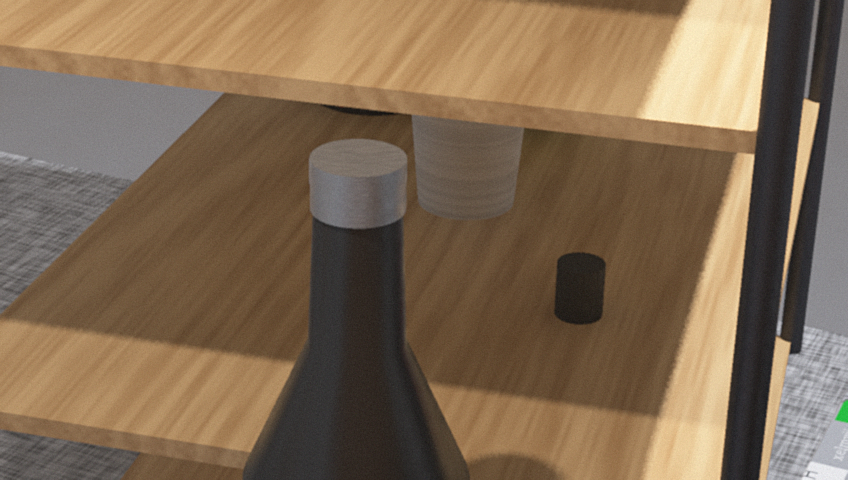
Is the surface at (459, 26) or is the cap at pixel (579, 288) the farther one from the camera?
Answer:
The cap at pixel (579, 288).
How much distance separates the camera from the surface at (803, 239)? Round it.
Answer:
1.06 meters.
How much is the distance from the cap at pixel (579, 288) to the surface at (803, 239)? Round it.
Answer:
0.32 meters.
Estimate the true distance between the surface at (236, 472) and the surface at (845, 477). Round it.
Answer:
0.30 meters.
Less than 2 meters from the camera: is that where the surface at (121, 283) is? Answer yes or no.
Answer:
Yes.
